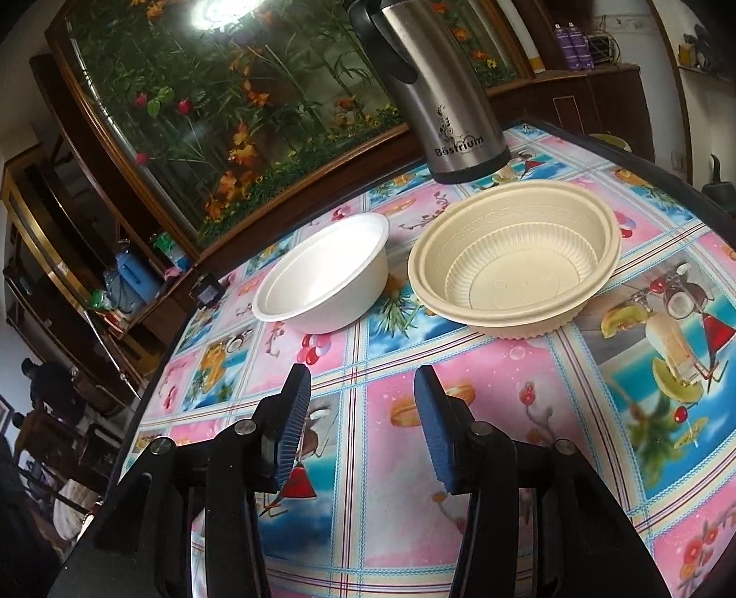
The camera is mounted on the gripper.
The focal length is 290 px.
**Question:** Which is at less depth: the spot at column 407, row 543 or the spot at column 201, row 438?
**Answer:** spot at column 407, row 543

**Question:** I'd like the distance from the camera to the spot at column 399, row 158. Answer in centimeters. Leave out the unit.
**Answer:** 105.7

**Question:** how far away is the spot at column 157, row 216 from the camera in this shot
Answer in centimeters. Leave out the unit.
**Answer:** 116.2

**Question:** Ranking the spot at column 231, row 92 and the spot at column 150, row 166 by distance from the camera, which comes out farther?
**Answer:** spot at column 150, row 166

**Question:** The spot at column 454, row 288 is how far from the camera, in centimeters? Leave out the unit.
**Answer:** 21.0

